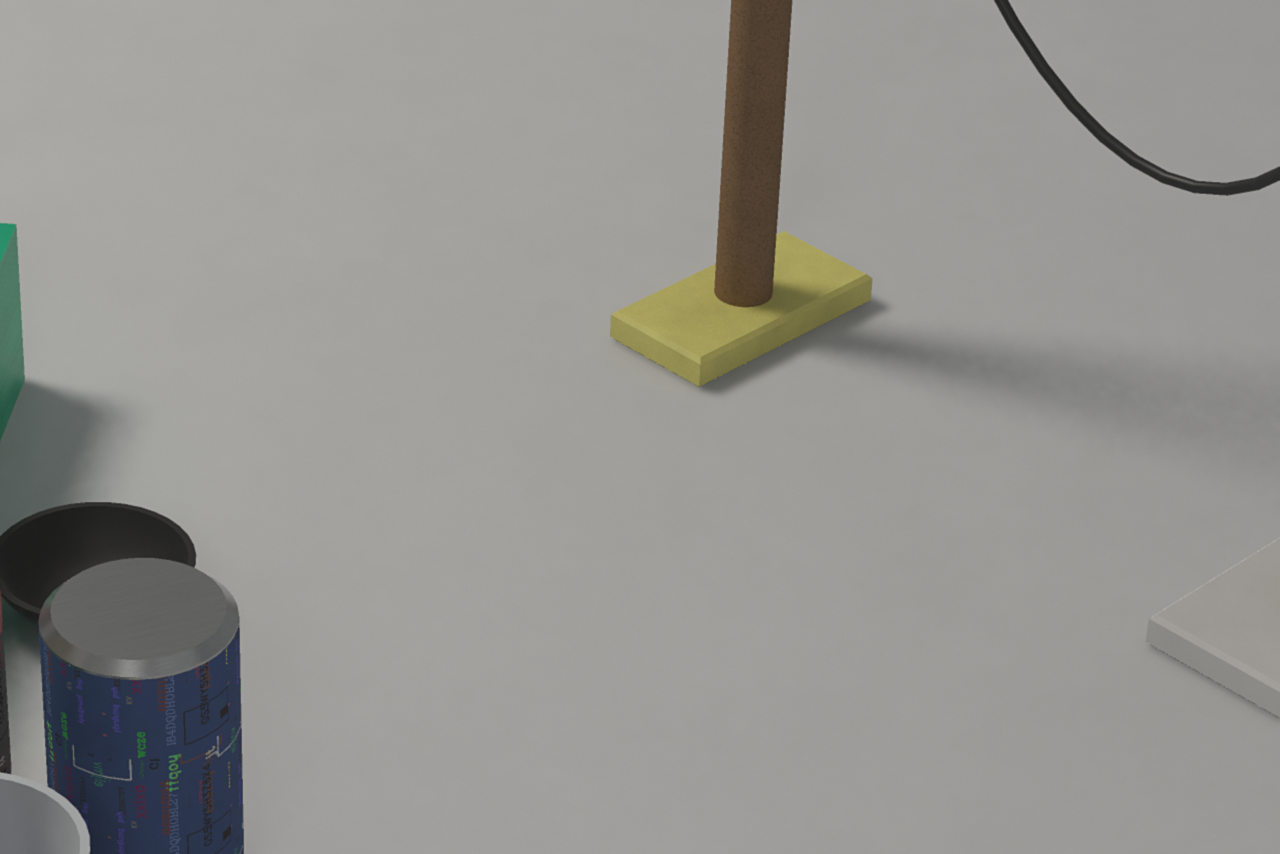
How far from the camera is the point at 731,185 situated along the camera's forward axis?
1.646 meters

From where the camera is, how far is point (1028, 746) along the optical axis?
1.447 meters

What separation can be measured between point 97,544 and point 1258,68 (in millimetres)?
688

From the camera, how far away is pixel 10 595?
146.2 cm

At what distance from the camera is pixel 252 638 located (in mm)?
1485

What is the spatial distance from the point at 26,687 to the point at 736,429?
33.1 centimetres

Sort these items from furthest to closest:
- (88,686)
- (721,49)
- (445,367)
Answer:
(721,49)
(445,367)
(88,686)

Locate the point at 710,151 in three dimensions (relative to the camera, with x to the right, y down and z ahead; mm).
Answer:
(33, -129, 1820)

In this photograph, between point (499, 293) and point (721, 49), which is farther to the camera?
point (721, 49)

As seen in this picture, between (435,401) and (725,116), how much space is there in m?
0.170

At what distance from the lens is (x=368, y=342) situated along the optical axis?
166.7 cm

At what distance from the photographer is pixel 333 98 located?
6.067 ft

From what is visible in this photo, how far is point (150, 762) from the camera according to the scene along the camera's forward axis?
1285 mm

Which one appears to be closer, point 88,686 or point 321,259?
point 88,686

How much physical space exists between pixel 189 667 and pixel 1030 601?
0.394 meters

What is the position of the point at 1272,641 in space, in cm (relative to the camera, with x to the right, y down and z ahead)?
(24.1, 8.2, 148.4)

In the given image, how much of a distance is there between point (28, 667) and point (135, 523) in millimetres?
80

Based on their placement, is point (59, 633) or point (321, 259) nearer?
point (59, 633)

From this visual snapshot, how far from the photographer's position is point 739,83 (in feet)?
5.310

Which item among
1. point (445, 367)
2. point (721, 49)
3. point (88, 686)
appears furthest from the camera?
point (721, 49)

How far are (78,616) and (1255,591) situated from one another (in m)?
0.480

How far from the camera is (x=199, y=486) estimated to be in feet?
5.150

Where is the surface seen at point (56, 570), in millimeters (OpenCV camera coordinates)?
(-226, 56, 1507)
